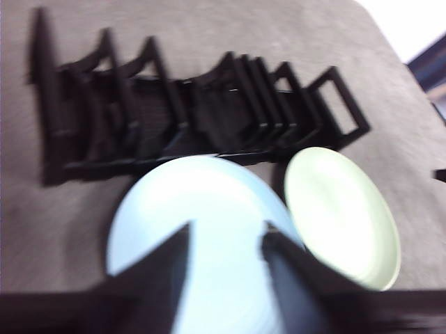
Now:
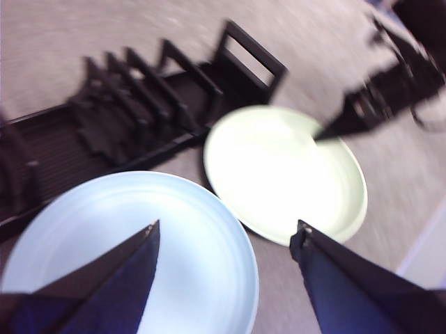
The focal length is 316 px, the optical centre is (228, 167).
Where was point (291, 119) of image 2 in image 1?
[353, 170]
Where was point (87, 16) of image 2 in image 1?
[212, 10]
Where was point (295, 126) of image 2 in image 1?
[354, 177]
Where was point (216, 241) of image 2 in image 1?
hidden
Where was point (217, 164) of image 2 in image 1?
[290, 184]
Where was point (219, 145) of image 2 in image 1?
[295, 168]
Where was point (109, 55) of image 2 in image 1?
[244, 57]
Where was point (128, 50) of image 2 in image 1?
[259, 59]
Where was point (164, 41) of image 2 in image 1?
[284, 63]
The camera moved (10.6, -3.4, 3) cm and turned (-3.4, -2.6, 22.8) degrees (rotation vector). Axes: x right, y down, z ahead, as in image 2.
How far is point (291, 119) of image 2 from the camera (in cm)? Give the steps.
Same point in image 1: (353, 170)
Lens distortion: small
Without the rotation = (353, 170) rotated by (3.4, 2.6, -22.8) degrees = (358, 99)
Disparity in x = 358 - 291 = 67 px
Pixels from centre = 358 - 228 = 130 px
Depth = (focal length · move right - pixels from centre · move ahead) / disparity = (316 · 10.6 - 130 · 3) / 67 = (3349.6 - 390) / 67 = 2959.6 / 67 = 44.2 cm
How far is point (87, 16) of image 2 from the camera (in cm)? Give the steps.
Same point in image 1: (212, 10)
Lens distortion: small
Without the rotation = (212, 10) rotated by (3.4, 2.6, -22.8) degrees = (161, 4)
Disparity in x = 161 - 87 = 74 px
Pixels from centre = 161 - 228 = -67 px
Depth = (focal length · move right - pixels from centre · move ahead) / disparity = (316 · 10.6 - (-67) · 3) / 74 = (3349.6 - (-201)) / 74 = 3550.6 / 74 = 48.0 cm
